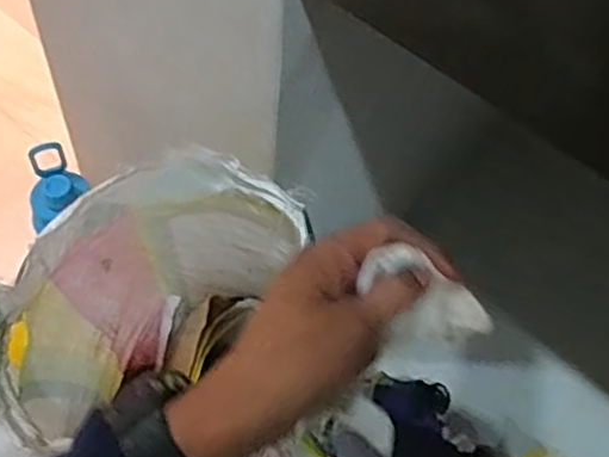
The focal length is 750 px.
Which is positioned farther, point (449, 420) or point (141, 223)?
point (449, 420)

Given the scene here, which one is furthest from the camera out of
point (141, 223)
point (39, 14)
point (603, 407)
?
point (603, 407)

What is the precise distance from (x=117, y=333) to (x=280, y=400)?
422 millimetres

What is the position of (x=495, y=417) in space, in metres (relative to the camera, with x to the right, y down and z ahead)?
(0.252, 0.250, 1.016)

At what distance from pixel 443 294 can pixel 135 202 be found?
334 millimetres

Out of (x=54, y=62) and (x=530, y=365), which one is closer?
(x=54, y=62)

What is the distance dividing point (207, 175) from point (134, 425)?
32.8 centimetres

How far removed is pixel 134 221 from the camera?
665 mm

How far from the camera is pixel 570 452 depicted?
3.279 feet

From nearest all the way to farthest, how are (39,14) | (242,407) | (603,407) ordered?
(242,407)
(39,14)
(603,407)

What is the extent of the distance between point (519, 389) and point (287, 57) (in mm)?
641

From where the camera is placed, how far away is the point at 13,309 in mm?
552

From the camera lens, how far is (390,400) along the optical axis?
2.927 feet

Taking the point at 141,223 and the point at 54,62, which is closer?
the point at 141,223

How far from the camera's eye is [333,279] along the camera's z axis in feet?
1.209

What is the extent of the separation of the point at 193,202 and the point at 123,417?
0.330 m

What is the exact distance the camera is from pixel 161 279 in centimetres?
80.3

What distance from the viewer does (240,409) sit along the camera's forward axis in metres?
0.349

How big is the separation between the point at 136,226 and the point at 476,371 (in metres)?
0.557

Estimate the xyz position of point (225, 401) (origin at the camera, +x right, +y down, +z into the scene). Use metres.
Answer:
(-0.037, 0.081, 0.349)

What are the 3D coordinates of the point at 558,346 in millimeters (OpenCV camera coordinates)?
(336, 158, 1028)

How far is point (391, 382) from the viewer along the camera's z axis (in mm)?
892

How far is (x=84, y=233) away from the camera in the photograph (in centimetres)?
62.9
